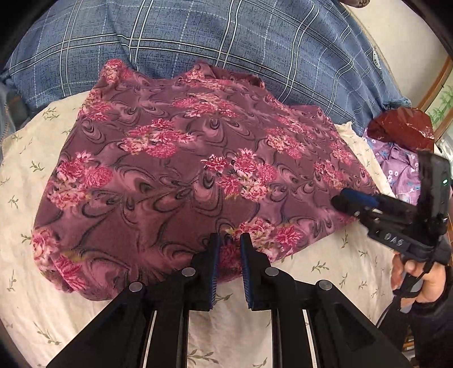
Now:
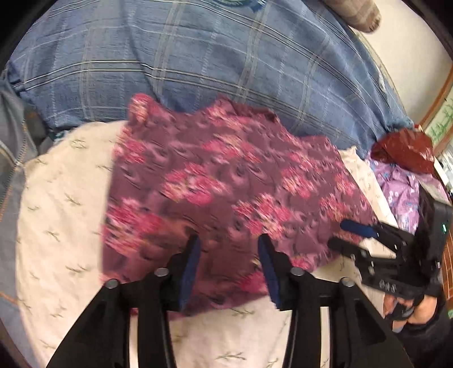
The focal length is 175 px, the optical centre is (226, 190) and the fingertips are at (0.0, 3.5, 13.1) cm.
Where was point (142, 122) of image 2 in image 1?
[112, 85]
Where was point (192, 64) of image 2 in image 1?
[169, 32]
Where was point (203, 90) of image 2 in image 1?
[181, 56]
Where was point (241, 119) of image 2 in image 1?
[221, 81]
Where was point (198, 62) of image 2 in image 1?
[175, 30]
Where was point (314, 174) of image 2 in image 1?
[306, 138]
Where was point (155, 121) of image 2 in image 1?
[126, 84]
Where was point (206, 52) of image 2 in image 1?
[184, 19]
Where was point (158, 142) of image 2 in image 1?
[127, 103]
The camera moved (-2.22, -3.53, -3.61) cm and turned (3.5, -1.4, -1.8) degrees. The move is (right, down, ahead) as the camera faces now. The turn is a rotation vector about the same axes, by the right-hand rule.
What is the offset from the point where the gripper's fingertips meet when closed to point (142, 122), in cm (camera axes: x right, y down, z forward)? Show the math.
In image 1: (112, 85)
Lens distortion: too large to triangulate
Depth by eye: about 21.0 cm
Right of the camera: about -11.5 cm
Down from the camera: about -9.4 cm
Offset = (right, down, depth) - fingertips = (-11.5, -9.4, 21.0) - (0.0, 3.5, 13.1) = (-11.5, -12.9, 7.9) cm
Between the fingers? no
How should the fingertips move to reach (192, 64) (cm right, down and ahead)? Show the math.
In image 1: (169, 32)
Lens distortion: too large to triangulate
Depth by eye: about 22.5 cm
Right of the camera: about -5.4 cm
Down from the camera: about -20.2 cm
Offset = (right, down, depth) - fingertips = (-5.4, -20.2, 22.5) - (0.0, 3.5, 13.1) = (-5.4, -23.7, 9.4) cm
Between the fingers? no
